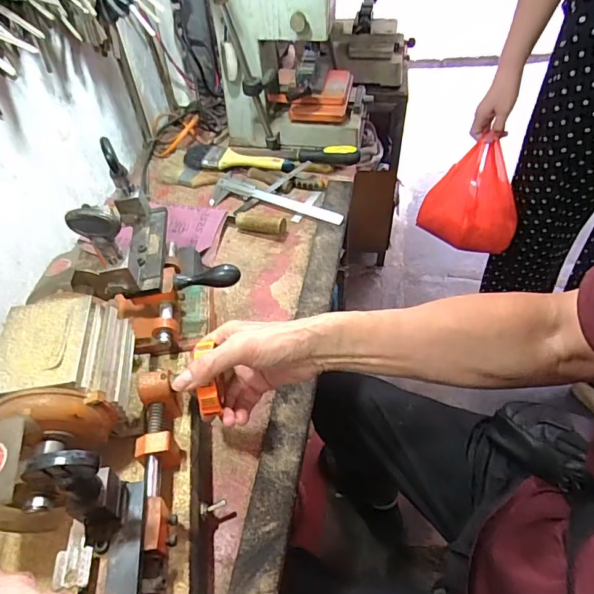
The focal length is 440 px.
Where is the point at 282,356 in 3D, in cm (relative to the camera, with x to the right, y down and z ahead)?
(-1.3, 5.2, 38.6)

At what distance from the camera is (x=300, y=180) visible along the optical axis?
758 millimetres

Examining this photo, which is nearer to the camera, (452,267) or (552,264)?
(552,264)

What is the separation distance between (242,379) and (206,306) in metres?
0.123

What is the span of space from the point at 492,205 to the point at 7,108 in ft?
2.795

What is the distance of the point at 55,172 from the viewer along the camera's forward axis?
632 mm

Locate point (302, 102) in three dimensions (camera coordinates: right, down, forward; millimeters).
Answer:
(11, -355, 812)

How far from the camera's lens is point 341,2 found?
43.19 inches

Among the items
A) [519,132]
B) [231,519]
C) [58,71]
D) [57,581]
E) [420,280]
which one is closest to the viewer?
[57,581]

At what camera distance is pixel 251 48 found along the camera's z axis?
2.445 feet

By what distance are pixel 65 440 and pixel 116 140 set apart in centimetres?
58.5

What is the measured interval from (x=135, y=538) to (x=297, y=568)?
0.989ft

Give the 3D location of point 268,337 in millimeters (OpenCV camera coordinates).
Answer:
(-25, 36, 387)

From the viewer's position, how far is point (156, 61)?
85.5 cm

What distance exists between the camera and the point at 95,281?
0.459m

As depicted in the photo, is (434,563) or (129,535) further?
(434,563)

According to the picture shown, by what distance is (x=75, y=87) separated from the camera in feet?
2.159

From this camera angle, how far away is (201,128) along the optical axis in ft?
2.956

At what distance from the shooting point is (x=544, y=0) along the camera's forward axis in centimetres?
75.6

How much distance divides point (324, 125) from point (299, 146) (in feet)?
0.202

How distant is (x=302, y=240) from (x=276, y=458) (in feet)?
1.124

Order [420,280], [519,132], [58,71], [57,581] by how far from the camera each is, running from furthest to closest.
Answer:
[420,280], [519,132], [58,71], [57,581]

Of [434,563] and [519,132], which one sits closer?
[434,563]
